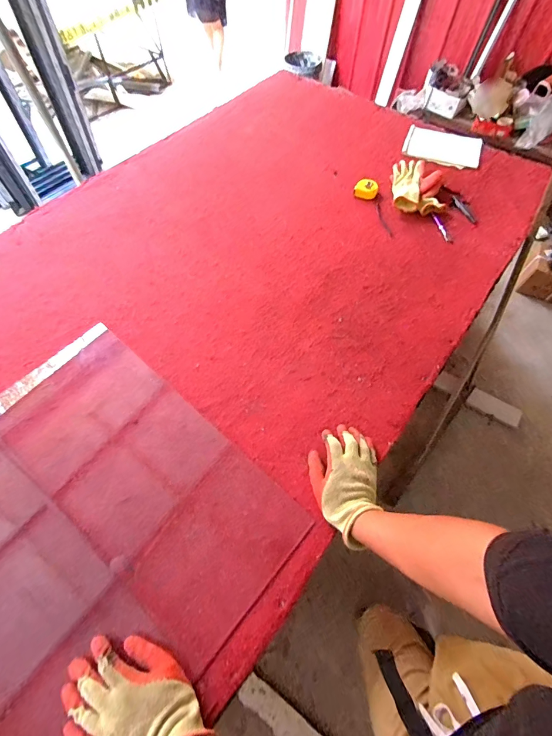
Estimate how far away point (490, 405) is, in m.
1.584
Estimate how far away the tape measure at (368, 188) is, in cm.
103.7
